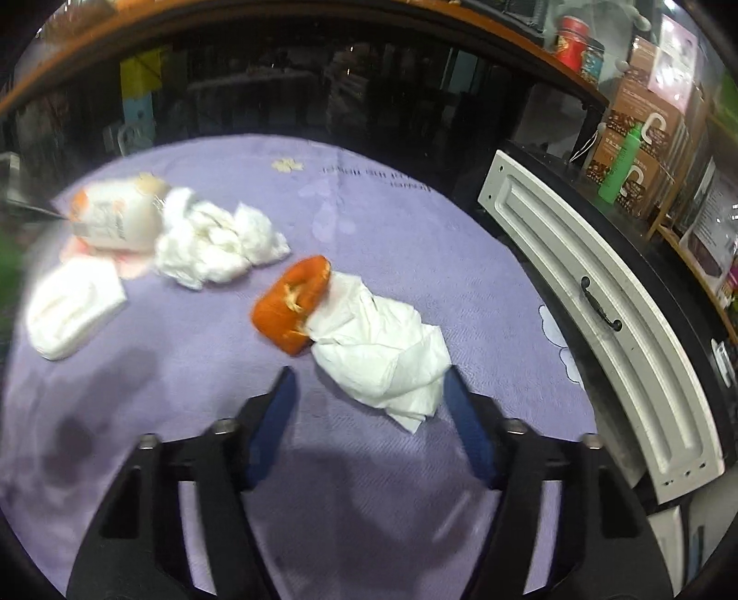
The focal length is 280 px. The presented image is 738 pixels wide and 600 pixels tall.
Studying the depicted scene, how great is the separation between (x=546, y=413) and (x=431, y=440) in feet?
0.259

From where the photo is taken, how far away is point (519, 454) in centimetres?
6.2

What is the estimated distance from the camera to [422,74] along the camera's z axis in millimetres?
1239

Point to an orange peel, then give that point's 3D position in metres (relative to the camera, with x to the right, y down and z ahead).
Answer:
(292, 303), at (-0.038, 0.002, 0.138)

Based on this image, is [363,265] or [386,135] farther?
[386,135]

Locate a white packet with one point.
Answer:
(73,305)

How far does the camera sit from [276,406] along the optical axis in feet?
0.301

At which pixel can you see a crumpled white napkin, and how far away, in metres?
[383, 351], 0.125 metres

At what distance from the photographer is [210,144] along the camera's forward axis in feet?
1.107

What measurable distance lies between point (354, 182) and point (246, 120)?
3.868ft

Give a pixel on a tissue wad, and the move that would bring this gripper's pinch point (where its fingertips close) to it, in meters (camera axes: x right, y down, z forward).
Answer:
(216,245), offset (-0.096, -0.069, 0.027)

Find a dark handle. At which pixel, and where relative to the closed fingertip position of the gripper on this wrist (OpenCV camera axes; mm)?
[597, 307], offset (354, -23, 208)

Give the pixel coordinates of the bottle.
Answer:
(115, 217)

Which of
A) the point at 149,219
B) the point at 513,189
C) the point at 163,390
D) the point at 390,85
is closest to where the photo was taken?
the point at 163,390

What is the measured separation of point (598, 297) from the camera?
34.7 centimetres

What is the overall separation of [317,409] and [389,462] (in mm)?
43

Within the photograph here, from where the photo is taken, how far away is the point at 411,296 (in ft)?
0.606

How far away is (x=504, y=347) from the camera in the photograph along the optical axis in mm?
167

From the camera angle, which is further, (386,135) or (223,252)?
(386,135)

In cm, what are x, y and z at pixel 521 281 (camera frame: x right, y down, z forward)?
(12.6, -1.4, 21.1)

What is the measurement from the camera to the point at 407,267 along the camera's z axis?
0.202 metres

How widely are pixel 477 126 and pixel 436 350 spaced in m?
1.172

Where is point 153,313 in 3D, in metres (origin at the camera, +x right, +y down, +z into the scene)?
(-0.141, 0.010, 0.146)
